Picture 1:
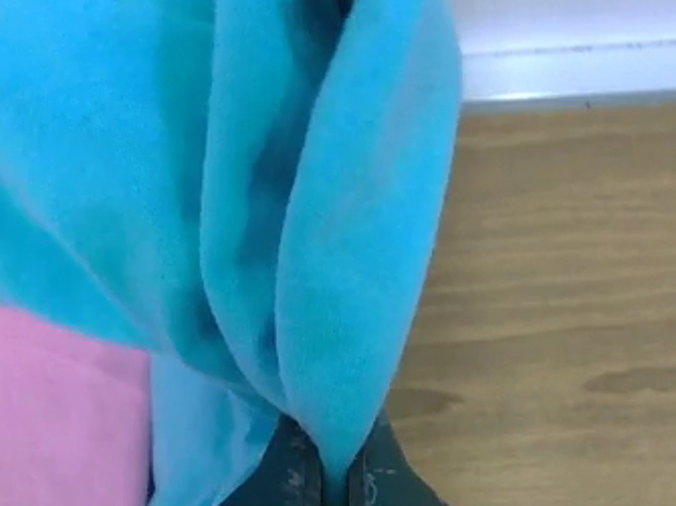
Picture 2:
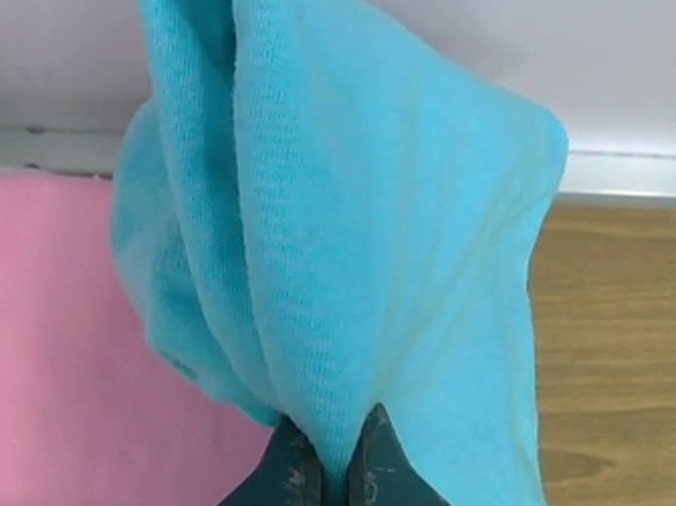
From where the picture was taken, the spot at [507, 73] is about 32.4 cm away.
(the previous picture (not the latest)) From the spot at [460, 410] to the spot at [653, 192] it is 11.8 cm.
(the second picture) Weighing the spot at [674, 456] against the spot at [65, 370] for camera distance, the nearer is the spot at [65, 370].
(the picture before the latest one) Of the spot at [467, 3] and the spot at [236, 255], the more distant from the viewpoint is the spot at [467, 3].
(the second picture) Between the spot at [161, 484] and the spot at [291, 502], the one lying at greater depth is the spot at [161, 484].
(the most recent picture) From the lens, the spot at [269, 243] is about 11.7 cm away.
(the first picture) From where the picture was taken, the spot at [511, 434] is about 30.7 cm away.
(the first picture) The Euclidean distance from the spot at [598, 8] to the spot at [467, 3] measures 5.3 cm.
